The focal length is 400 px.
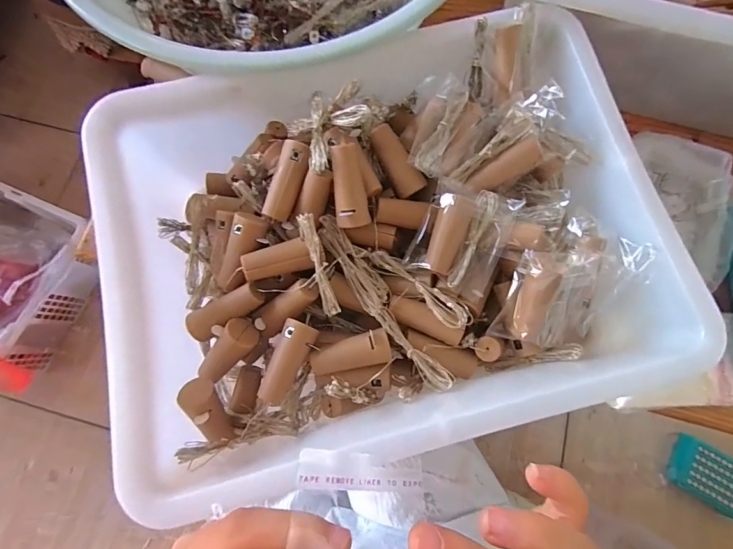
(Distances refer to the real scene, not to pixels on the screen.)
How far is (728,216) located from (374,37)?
0.30m

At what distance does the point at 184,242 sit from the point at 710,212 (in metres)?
0.40

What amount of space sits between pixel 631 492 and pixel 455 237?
31.13 inches

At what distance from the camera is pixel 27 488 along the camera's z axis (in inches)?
31.25

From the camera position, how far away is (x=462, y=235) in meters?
0.26

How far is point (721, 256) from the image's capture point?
0.984 ft

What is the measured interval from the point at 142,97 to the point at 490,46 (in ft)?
0.76

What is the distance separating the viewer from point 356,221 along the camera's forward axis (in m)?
0.25

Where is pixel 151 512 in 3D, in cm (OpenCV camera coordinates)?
(-10.3, 11.4, 19.6)

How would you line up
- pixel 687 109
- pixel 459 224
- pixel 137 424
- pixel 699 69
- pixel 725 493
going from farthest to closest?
pixel 725 493
pixel 687 109
pixel 699 69
pixel 459 224
pixel 137 424

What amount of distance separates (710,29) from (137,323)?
408 millimetres

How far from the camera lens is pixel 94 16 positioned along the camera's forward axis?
255 millimetres

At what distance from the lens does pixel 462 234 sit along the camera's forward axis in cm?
25.6

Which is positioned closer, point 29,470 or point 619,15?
point 619,15

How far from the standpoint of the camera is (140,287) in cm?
23.1

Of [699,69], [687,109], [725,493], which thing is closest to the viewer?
[699,69]

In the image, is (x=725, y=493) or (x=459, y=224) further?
(x=725, y=493)

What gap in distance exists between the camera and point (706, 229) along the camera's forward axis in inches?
12.16

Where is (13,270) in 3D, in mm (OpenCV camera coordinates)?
(-660, -9, 748)

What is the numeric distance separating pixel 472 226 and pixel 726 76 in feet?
0.74

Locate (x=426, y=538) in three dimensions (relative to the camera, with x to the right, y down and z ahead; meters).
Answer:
(0.020, 0.086, 0.132)

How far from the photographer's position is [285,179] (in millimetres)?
247

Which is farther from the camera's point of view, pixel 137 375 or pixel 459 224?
pixel 459 224
